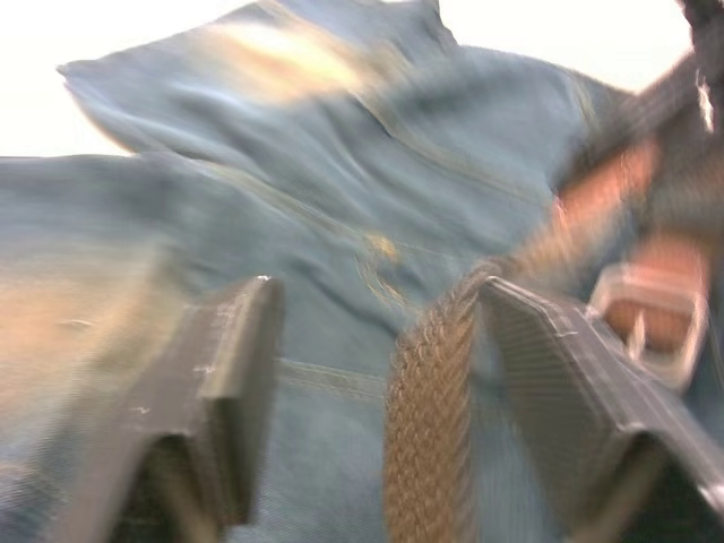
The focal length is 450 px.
The point at [423, 216] appears at a camera distance of 31.0 cm.
Checking the point at [459, 87] against the point at [78, 201], the farther from the camera turns out to be the point at [459, 87].
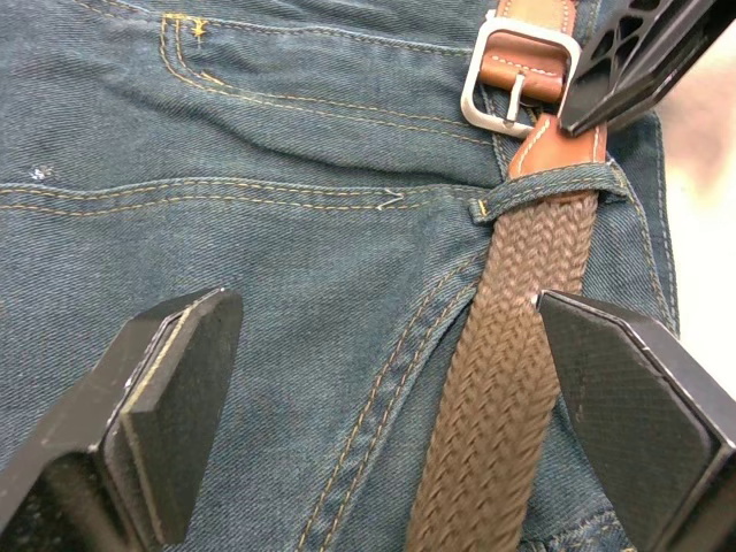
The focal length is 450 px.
The point at [274, 271] appears at a camera distance of 13.6 cm.
Checking the point at [339, 91] against the point at [221, 504], the farther from the camera turns out to be the point at [339, 91].
